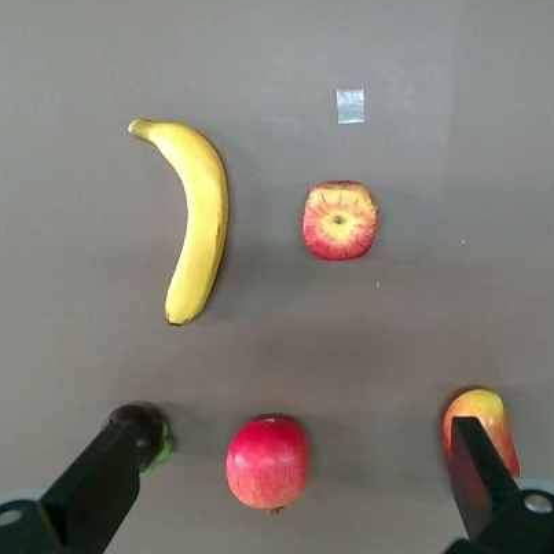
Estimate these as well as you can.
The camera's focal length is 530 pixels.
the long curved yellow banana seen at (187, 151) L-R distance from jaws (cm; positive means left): +12
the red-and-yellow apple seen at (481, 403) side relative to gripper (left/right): right
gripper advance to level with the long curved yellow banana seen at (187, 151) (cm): 31
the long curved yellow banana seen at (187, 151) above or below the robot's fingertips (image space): above
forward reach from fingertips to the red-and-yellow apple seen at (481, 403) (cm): 31
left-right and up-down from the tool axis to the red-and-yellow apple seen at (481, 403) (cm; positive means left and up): -15, -12
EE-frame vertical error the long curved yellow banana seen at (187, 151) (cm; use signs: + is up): +10
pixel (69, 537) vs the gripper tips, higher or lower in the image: lower
